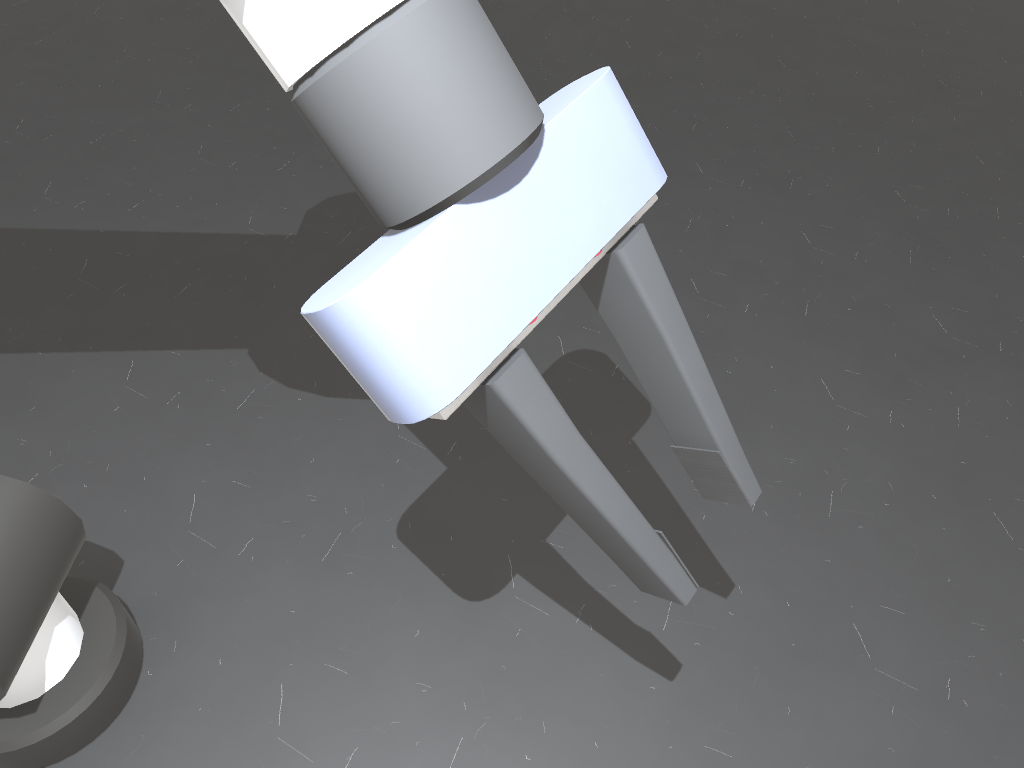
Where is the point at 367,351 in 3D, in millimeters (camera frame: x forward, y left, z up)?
(197, 38, 9)

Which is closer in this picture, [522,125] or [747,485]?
[522,125]

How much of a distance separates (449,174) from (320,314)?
0.163 ft

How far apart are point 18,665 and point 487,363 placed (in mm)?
281

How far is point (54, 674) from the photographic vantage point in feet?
1.243

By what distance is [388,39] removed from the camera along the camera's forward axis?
0.182 m

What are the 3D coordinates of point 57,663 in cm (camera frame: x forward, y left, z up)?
(37.8, 23.0, -14.1)

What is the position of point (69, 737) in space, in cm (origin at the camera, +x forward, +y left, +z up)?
(38.0, 22.5, -18.0)

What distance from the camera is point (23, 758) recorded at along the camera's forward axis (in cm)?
37.2

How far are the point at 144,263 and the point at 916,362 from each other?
2.247 ft

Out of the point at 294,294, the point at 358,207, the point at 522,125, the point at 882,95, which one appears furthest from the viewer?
the point at 882,95

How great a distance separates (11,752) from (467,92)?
0.386 metres

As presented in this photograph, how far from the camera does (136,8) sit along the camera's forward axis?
1.095 meters

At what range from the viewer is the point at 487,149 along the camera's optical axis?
196 mm

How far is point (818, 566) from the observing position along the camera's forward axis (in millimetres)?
491

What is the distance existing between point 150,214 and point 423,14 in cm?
64.9

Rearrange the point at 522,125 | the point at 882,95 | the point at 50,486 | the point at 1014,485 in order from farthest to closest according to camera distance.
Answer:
1. the point at 882,95
2. the point at 1014,485
3. the point at 50,486
4. the point at 522,125

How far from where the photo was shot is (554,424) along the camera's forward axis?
230mm

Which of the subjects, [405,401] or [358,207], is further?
[358,207]

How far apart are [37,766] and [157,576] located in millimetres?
115

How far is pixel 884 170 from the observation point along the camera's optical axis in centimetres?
85.7

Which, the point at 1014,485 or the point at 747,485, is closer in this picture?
the point at 747,485

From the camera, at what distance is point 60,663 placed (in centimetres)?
38.1
